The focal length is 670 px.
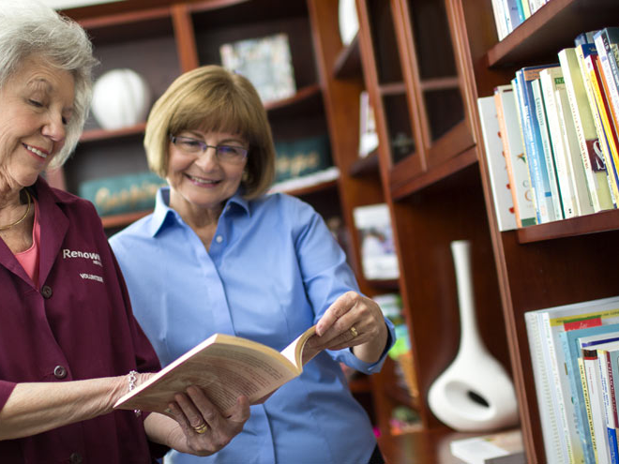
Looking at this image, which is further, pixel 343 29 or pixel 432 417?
pixel 343 29

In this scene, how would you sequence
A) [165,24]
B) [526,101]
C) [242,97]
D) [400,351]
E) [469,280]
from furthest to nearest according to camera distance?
[165,24]
[400,351]
[469,280]
[242,97]
[526,101]

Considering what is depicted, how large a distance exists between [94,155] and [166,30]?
70 centimetres

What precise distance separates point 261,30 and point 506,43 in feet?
7.21

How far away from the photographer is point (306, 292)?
61.5 inches

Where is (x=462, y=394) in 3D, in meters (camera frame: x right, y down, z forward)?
(0.45, 0.47, 1.96)

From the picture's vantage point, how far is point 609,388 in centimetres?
117

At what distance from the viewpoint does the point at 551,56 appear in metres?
1.32

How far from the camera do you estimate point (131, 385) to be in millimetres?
1053

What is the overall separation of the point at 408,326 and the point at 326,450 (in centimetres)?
79

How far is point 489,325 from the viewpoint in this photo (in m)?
2.01

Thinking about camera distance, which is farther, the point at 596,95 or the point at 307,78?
the point at 307,78

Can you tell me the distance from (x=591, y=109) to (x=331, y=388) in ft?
2.57

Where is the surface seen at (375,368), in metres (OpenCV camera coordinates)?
(0.15, 0.31, 1.49)

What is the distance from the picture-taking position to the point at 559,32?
118 centimetres

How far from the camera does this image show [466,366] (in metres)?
1.90

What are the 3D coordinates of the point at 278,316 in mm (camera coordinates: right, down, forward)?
(-70, 188, 1484)

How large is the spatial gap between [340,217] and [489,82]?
6.30ft

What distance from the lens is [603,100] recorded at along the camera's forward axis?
1.07m

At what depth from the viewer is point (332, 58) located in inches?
116

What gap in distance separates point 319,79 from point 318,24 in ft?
0.99

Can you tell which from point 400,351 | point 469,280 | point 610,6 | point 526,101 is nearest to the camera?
point 610,6

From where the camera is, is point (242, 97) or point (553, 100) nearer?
point (553, 100)
